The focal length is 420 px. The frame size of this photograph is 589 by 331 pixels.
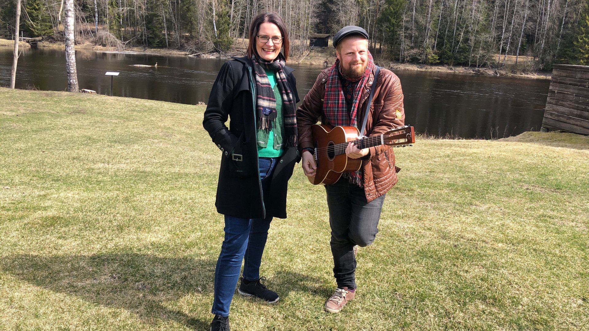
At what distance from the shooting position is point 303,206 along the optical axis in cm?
583

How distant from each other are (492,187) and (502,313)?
4.11m

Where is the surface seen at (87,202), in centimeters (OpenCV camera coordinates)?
(-254, 45, 520)

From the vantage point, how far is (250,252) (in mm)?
3189

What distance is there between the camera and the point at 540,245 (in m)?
4.45

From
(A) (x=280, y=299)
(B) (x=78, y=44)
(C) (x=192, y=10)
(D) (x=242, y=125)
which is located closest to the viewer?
(D) (x=242, y=125)

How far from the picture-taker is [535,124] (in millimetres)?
22859

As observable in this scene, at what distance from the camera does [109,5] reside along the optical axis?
44.3m

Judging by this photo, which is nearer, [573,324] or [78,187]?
[573,324]

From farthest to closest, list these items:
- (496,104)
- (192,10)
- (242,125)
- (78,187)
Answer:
(192,10) > (496,104) > (78,187) > (242,125)

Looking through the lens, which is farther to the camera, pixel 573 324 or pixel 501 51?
pixel 501 51

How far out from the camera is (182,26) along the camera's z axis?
62.7 meters

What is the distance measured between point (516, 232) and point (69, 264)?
462 cm

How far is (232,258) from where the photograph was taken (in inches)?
107

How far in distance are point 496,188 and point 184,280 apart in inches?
211

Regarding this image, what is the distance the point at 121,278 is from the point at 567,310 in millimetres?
3515

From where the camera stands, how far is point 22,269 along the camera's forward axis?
3.48 m

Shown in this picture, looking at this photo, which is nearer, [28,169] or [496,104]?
[28,169]

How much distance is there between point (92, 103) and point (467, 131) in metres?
16.5

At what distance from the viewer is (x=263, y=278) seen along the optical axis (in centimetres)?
350

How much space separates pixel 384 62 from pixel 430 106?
31343 mm

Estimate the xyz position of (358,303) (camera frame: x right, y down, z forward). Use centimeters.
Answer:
(50, 109, 333)

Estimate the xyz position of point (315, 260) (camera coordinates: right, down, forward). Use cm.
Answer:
(20, 91, 406)
